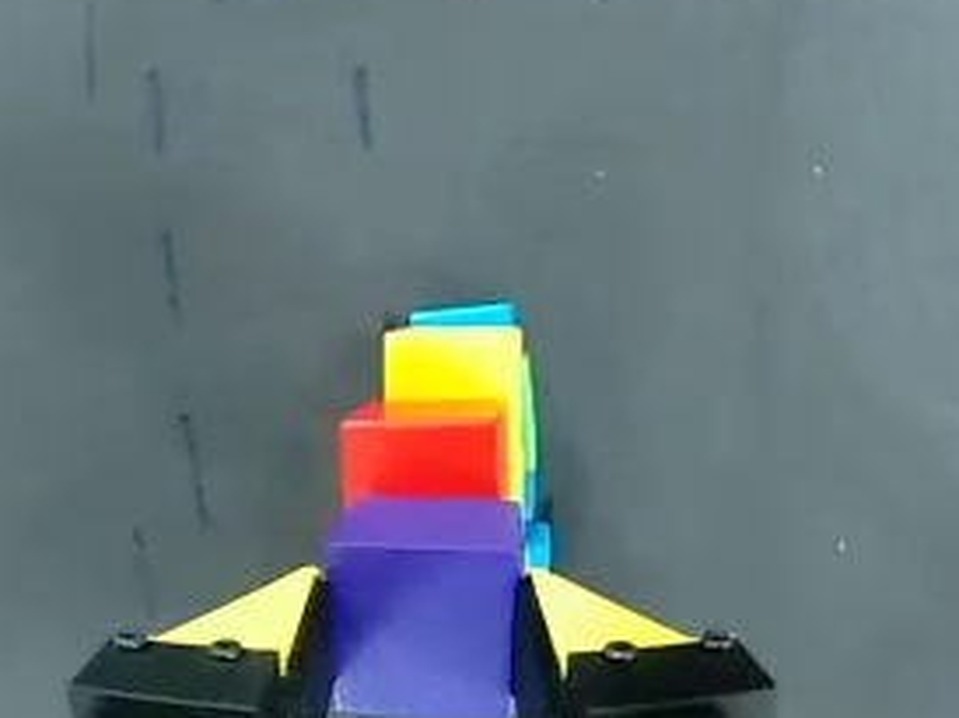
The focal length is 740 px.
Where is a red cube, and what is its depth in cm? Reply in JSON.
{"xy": [421, 450], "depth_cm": 13.5}
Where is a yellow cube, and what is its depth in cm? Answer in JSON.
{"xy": [435, 362], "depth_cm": 16.6}
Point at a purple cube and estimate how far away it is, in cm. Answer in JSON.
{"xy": [421, 565], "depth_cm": 10.1}
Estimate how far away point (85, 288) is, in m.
0.280
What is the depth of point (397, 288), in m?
0.258
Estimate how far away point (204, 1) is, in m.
0.272
